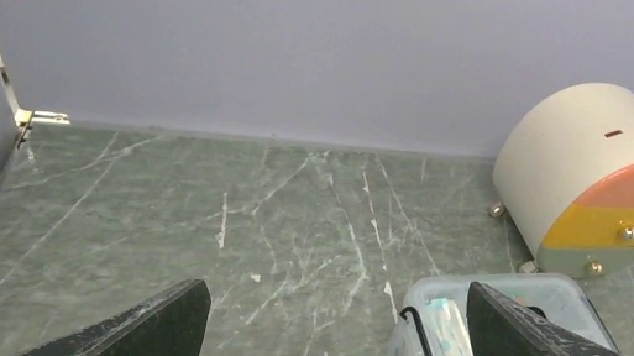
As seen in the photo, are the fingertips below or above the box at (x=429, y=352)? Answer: above
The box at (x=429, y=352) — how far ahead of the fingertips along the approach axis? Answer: approx. 0.130 m
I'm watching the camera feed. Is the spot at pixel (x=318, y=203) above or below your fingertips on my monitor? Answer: above
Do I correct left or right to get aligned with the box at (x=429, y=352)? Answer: right
